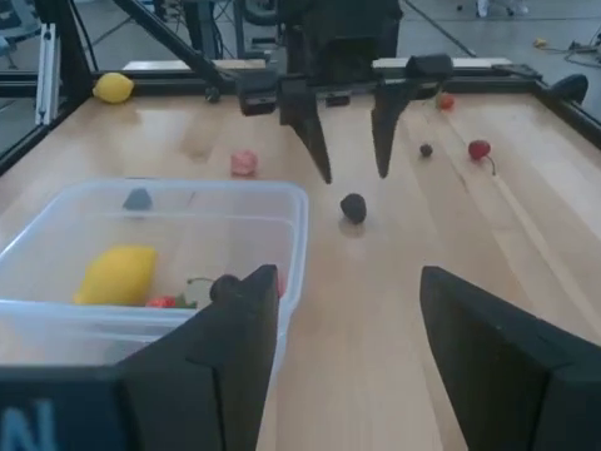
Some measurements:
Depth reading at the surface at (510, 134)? Around 20.5 inches.
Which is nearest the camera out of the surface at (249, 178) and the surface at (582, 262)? The surface at (582, 262).
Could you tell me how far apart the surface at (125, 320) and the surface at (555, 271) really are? Around 12.4 inches.
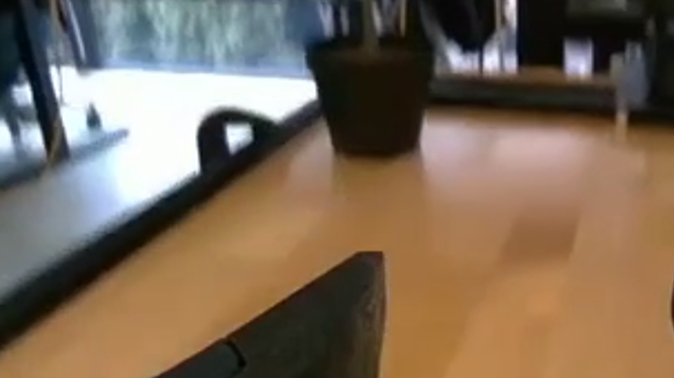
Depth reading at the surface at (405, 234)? Around 20.3 inches.
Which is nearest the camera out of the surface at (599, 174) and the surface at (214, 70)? The surface at (599, 174).
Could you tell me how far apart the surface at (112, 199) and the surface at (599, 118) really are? Around 78.1 inches.
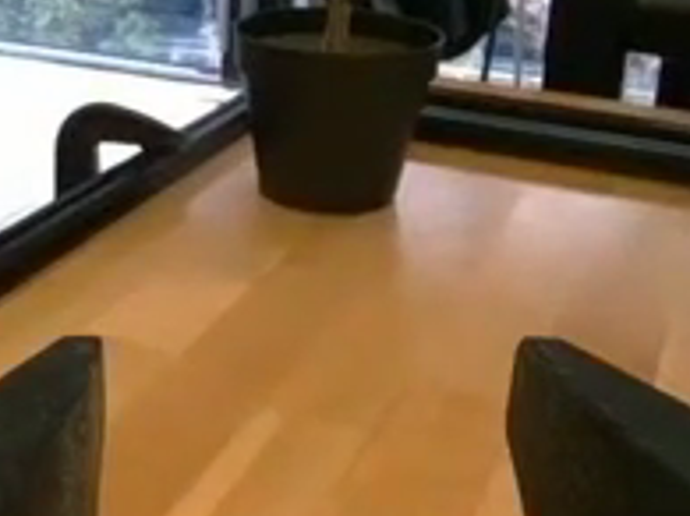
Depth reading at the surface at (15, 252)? Around 21.5 inches.
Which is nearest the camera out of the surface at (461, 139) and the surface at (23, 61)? The surface at (461, 139).
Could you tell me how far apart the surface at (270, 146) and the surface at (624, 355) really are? Around 9.1 inches.
